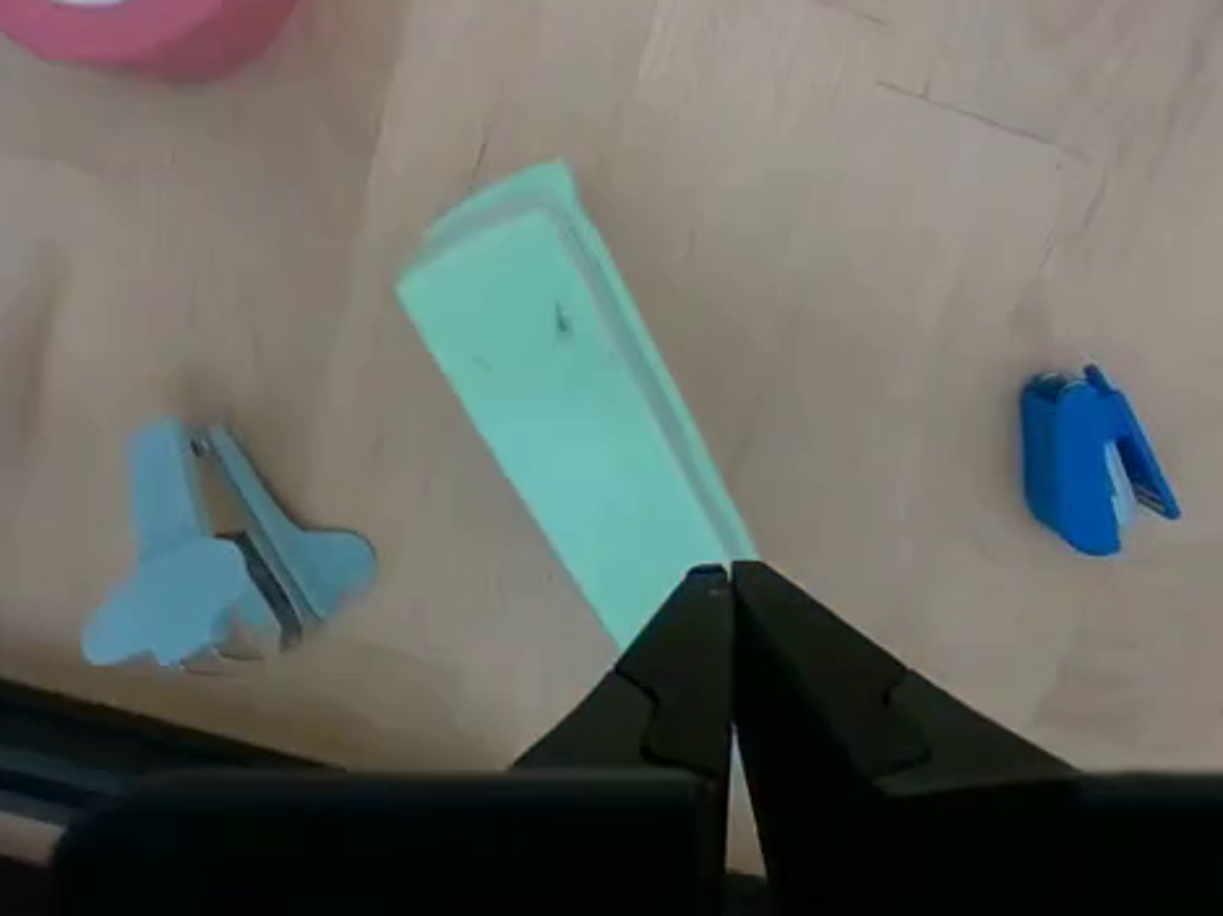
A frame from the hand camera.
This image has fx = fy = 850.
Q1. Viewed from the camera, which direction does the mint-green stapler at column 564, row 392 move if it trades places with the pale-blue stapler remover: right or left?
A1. left

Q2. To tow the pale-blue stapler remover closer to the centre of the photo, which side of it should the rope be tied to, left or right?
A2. right

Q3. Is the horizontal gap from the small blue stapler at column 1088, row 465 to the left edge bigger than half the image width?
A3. yes

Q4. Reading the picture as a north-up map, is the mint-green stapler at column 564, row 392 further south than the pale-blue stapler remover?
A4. no

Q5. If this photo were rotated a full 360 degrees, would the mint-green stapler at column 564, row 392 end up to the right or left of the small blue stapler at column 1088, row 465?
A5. left

